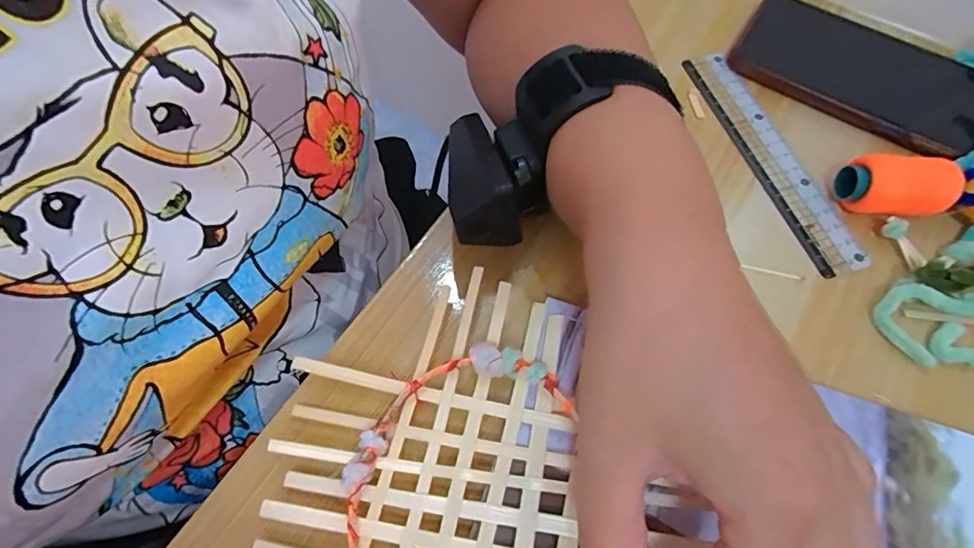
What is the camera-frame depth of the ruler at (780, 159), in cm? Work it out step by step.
Opposite edges: (702, 56), (849, 273)
Physical span parallel to the image plane: about 15.1 cm
Span in pixels = sqrt((849 - 702)^2 + (273 - 56)^2) = 262 px
Focal length: about 490 px
Depth = focal length * physical span / span in pixels = 490 * 15.1 / 262 = 28.2 cm
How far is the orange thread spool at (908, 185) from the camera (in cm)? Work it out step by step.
Opposite edges: (832, 181), (965, 189)
Physical span parallel to the image plane: about 7.0 cm
Span in pixels = sqrt((965 - 832)^2 + (189 - 181)^2) = 133 px
Depth = focal length * physical span / span in pixels = 490 * 7.0 / 133 = 25.8 cm
